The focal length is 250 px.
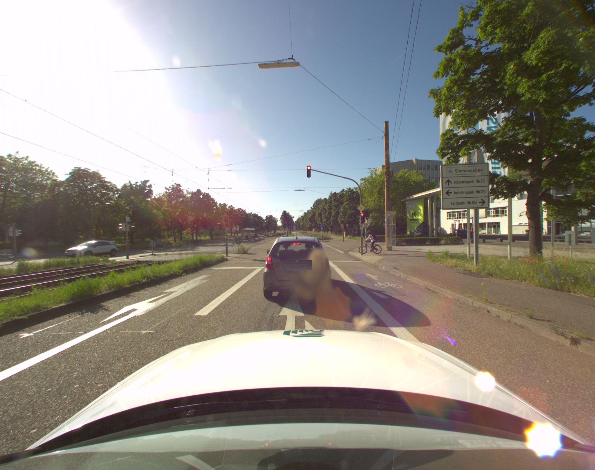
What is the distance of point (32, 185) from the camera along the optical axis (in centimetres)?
4282

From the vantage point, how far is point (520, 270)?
25.1 feet

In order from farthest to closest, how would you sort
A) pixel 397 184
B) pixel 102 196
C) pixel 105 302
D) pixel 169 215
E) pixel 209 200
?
1. pixel 209 200
2. pixel 397 184
3. pixel 169 215
4. pixel 102 196
5. pixel 105 302

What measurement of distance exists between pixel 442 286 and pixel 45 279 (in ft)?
48.0

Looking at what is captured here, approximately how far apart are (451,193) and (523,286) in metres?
4.56

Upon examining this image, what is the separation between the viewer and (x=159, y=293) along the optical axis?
6.95 metres

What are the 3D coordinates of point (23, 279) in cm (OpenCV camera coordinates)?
(-1162, 186, 1084)

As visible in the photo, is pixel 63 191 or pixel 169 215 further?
pixel 169 215

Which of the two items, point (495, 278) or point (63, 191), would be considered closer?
point (495, 278)

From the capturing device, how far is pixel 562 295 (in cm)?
567

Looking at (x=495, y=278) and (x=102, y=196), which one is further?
(x=102, y=196)

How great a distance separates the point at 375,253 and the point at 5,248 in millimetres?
53137

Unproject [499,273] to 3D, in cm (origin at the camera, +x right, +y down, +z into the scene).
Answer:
(679, 127, 836)

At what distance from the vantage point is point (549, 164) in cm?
968

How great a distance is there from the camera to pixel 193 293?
22.2 feet

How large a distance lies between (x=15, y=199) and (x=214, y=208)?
42960 mm

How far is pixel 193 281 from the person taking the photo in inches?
345

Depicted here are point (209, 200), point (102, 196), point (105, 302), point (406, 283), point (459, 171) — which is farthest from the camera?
point (209, 200)

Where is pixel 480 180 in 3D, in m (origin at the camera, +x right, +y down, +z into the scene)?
(7.30, -2.13, 9.93)

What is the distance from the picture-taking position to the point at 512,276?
7668 mm

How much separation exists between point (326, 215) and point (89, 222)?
56.1 meters

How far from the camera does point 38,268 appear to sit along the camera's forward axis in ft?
41.9

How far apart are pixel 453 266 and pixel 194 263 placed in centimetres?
1188
